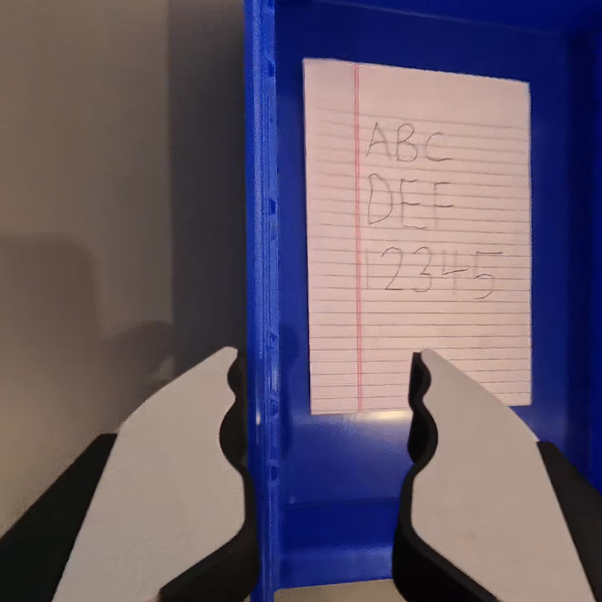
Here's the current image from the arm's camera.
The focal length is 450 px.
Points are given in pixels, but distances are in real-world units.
Q: Let me check the distance from the point at (99, 331) to the point at (314, 394).
A: 110 millimetres
Q: is the point at (471, 352) nearer to camera compared to the point at (158, 517)
Write 1 for yes and 0 for no.
A: 0
Q: The point at (508, 203) from the point at (195, 286), distance?
A: 176 millimetres
Q: Depth estimate for the point at (195, 286), please.
A: 233 millimetres
Q: Tell me the distance from the viewpoint to the point at (99, 331).
A: 225 millimetres
Q: Distance between the point at (158, 517) and the point at (559, 393) please
A: 248 millimetres
Q: At what distance from the camera does the point at (314, 394) appear?
A: 230 millimetres
Q: Let me know the depth of the point at (508, 203).
A: 254 millimetres
